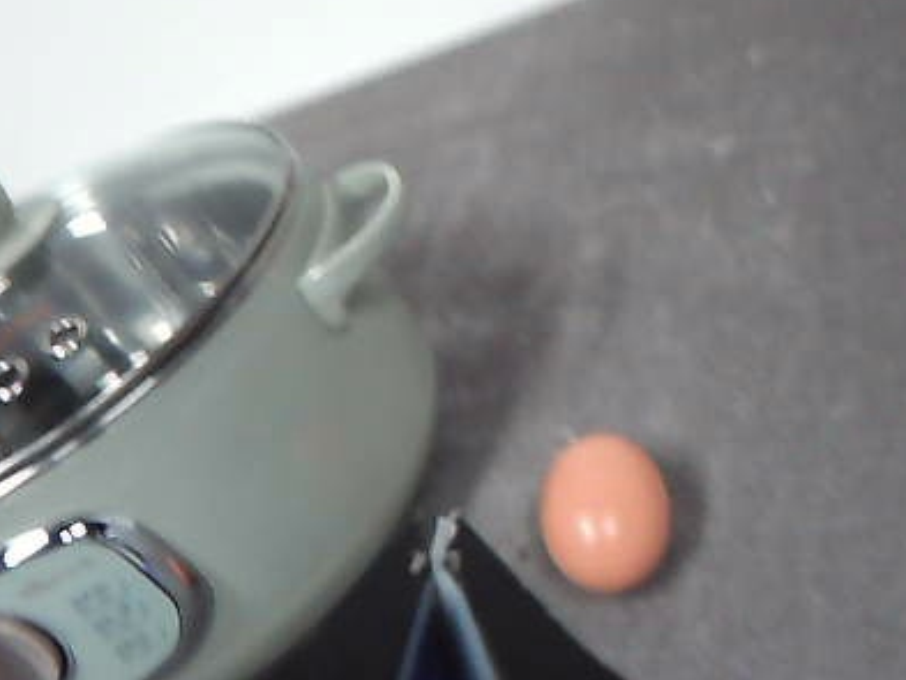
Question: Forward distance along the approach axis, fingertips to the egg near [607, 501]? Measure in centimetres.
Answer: 18.1 centimetres

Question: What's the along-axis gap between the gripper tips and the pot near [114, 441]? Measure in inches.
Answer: 6.7 inches

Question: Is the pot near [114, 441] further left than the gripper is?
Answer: yes

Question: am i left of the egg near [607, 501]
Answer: yes

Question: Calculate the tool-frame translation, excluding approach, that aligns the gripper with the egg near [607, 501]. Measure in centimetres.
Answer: 5.6 centimetres to the right, then 9.7 centimetres down

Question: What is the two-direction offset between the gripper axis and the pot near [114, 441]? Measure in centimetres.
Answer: 9.8 centimetres to the left, then 6.9 centimetres down

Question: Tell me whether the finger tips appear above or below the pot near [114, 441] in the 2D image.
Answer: below

